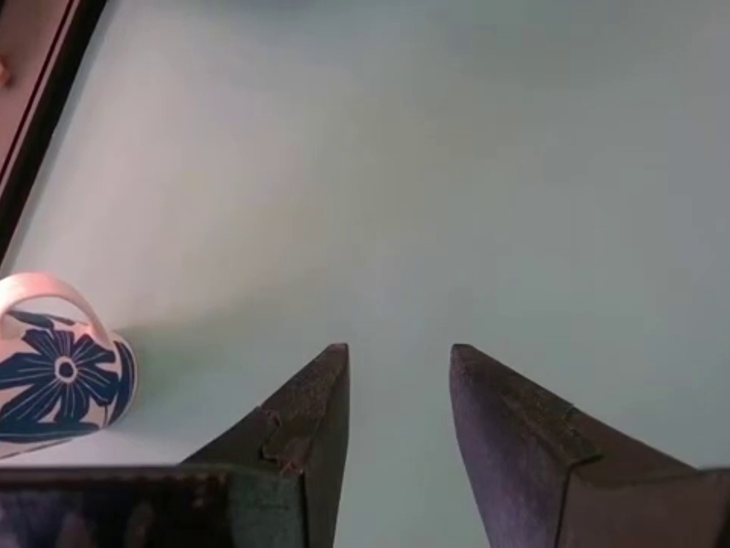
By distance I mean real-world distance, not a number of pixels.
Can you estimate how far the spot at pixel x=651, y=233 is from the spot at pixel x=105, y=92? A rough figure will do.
About 38 cm.
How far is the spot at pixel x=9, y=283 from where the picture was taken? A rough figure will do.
About 23 cm.
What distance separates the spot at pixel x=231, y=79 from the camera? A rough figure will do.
About 32 cm.
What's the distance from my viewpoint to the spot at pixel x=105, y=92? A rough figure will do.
About 37 cm.
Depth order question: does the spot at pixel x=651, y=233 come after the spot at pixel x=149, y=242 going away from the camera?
No.
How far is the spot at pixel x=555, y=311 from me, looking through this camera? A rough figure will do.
About 23 cm.
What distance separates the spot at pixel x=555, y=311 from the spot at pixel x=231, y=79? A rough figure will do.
About 25 cm.
